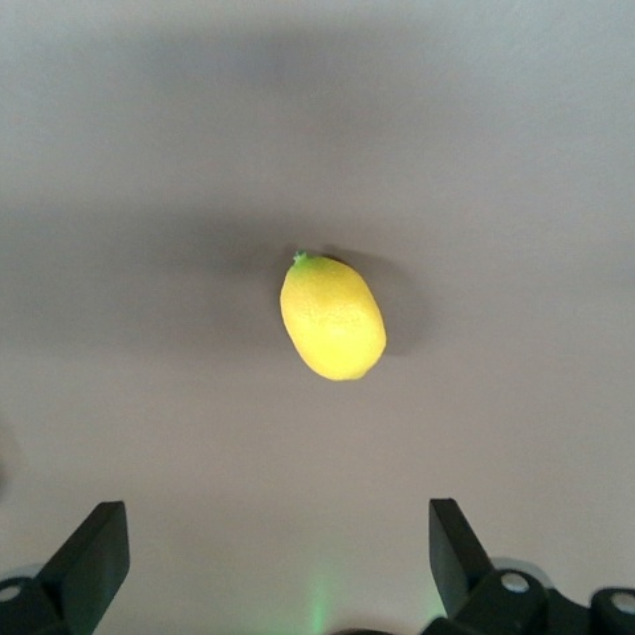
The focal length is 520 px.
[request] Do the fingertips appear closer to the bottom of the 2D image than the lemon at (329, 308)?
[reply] Yes.
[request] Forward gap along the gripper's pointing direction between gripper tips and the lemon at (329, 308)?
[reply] About 15.6 cm.
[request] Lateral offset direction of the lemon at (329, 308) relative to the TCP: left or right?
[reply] Right.
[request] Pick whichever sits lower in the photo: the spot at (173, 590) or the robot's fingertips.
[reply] The spot at (173, 590).
